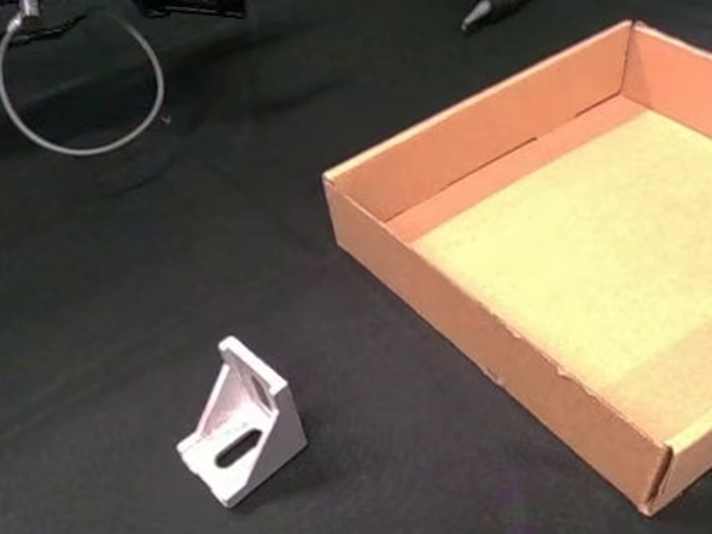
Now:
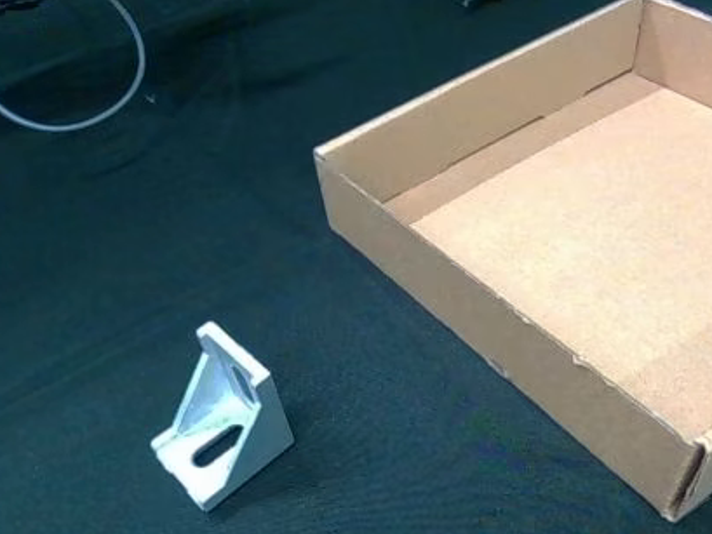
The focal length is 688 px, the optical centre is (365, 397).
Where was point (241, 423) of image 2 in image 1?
[259, 428]
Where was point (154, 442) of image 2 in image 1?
[179, 446]
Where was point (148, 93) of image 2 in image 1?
[164, 114]
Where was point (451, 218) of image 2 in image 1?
[450, 236]
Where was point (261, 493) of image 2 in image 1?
[278, 491]
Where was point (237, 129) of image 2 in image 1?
[249, 149]
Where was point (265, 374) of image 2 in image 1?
[282, 384]
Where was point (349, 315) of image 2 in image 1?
[356, 327]
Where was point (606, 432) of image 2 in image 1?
[589, 435]
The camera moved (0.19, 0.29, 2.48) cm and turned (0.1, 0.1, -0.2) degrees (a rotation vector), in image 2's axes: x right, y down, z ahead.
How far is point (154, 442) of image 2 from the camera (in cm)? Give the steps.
Same point in image 1: (179, 446)
Lens distortion: small
Without the rotation = (179, 446) rotated by (-0.1, -0.1, 0.2) degrees = (178, 447)
Parallax in x = 178 - 154 = 24 px
Pixels from centre = 178 - 365 = -187 px
Depth = (focal length * move right - pixels from centre * move ahead) / parallax = (688 * 0.19 - (-187) * 2.48) / 24 = (130.72 - (-463.76)) / 24 = 594.48 / 24 = 24.8 cm
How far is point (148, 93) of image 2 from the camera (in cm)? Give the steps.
Same point in image 1: (164, 114)
Lens distortion: small
Without the rotation = (164, 114) rotated by (-0.1, -0.1, 0.2) degrees = (164, 115)
Parallax in y = 115 - 93 = 22 px
Pixels from centre = 115 - 397 = -282 px
Depth = (focal length * move down - pixels from centre * move ahead) / parallax = (688 * 0.29 - (-282) * 2.48) / 22 = (199.52 - (-699.36)) / 22 = 898.88 / 22 = 40.9 cm
